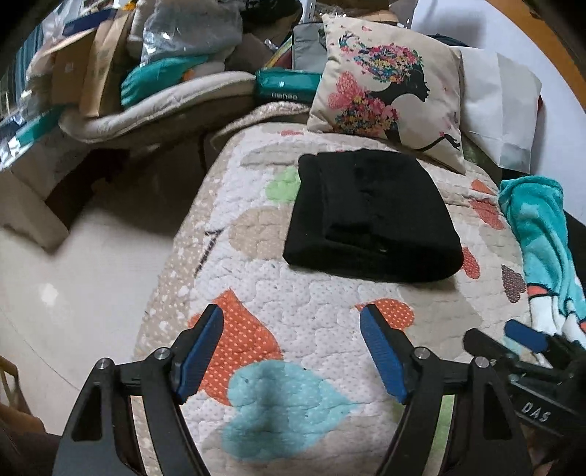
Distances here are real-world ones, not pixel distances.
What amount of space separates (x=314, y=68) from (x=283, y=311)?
77.0cm

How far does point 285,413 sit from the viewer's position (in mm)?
132

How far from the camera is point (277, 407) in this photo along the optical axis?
0.135 m

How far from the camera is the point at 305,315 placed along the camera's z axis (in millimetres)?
186

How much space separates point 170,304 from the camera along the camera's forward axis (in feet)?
0.657

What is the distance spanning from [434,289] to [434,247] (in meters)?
0.066

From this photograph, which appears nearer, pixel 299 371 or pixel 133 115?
pixel 299 371

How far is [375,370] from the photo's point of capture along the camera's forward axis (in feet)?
0.520

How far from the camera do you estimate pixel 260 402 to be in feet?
0.447

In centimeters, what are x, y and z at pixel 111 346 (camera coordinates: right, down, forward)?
(-49.4, 27.5, 42.2)

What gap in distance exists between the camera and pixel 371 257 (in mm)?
204

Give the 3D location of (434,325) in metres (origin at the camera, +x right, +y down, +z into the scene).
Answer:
(0.149, 0.083, 0.191)

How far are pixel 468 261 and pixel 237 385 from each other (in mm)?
330

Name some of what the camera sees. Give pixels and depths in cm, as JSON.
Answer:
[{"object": "black pants", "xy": [370, 216], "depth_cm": 20.6}, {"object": "heart-patterned quilt", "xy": [293, 293], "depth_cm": 19.9}]

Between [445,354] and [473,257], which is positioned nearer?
[445,354]

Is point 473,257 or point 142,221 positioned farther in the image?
point 142,221

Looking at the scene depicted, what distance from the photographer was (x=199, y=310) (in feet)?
0.612

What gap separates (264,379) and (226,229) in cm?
16.3
